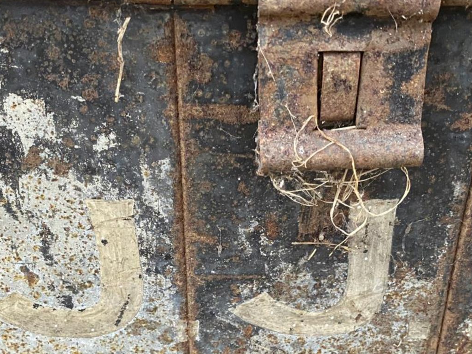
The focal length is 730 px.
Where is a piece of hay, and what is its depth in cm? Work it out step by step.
Location: (121, 58)
Edges: (116, 102), (125, 18)
Span in the image = sqrt((125 - 116)^2 + (102 - 18)^2) = 84 px
Physical span: about 3.9 cm
Distance from the camera = focal length * physical span / span in the image = 730 * 3.9 / 84 = 33.9 cm
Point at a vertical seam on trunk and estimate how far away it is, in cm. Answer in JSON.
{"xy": [186, 272], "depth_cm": 39.6}
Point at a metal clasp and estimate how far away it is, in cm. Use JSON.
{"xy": [344, 59], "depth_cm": 31.9}
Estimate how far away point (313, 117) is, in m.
0.329
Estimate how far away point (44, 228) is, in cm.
38.1
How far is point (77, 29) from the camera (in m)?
0.333
